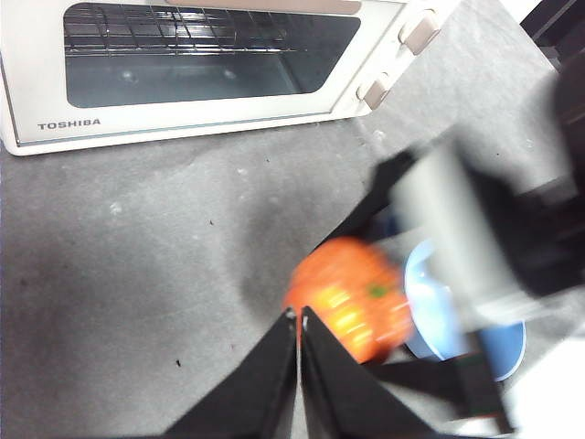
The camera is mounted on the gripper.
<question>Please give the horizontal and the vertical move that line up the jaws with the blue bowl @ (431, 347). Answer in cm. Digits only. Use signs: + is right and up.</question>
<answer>[10.8, -14.8]</answer>
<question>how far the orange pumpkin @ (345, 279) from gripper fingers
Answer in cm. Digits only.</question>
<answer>9.7</answer>
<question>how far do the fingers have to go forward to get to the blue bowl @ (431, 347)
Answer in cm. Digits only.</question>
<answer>18.1</answer>
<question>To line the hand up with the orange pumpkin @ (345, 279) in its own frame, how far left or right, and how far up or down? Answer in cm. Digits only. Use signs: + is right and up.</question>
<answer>[2.3, -3.4]</answer>
